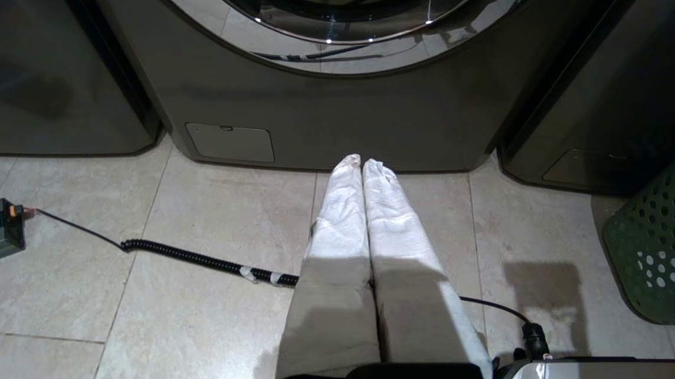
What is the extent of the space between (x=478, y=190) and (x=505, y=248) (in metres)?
0.137

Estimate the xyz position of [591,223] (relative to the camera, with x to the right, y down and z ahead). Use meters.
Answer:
(0.527, 0.071, 0.819)

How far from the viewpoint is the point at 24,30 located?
0.565m

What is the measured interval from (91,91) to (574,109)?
0.831 meters

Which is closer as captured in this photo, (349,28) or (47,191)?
(349,28)

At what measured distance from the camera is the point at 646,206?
26.27 inches

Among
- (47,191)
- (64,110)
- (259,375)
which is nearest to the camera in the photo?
(259,375)

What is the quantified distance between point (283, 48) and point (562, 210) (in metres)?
0.664

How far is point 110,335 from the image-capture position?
0.679 m

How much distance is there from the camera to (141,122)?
2.601 feet

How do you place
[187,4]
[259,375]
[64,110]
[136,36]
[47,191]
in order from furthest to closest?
[47,191] → [64,110] → [259,375] → [136,36] → [187,4]

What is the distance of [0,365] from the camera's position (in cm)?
65.5

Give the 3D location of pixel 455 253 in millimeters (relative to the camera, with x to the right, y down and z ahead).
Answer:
(232, 127, 776)

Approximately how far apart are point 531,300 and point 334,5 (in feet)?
2.043

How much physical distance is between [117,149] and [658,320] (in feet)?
3.600

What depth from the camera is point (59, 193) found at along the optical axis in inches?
31.70

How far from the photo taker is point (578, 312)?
728 mm

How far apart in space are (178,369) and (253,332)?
0.139m

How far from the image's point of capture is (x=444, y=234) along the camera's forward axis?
2.611ft

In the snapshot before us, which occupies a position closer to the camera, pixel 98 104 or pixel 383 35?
pixel 383 35

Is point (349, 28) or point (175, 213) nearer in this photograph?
point (349, 28)

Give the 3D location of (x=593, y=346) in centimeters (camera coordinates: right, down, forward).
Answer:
(45.6, 28.1, 69.9)

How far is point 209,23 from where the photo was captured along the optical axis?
1.693 feet
